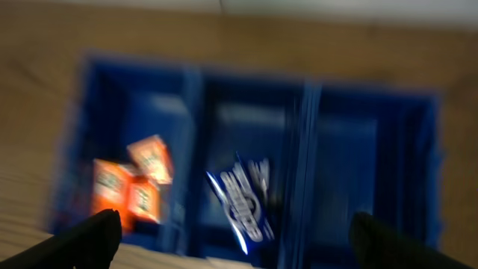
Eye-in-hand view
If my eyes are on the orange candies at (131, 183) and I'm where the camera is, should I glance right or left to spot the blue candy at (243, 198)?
Right
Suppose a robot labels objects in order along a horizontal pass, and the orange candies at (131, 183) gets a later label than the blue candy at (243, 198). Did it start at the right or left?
Right
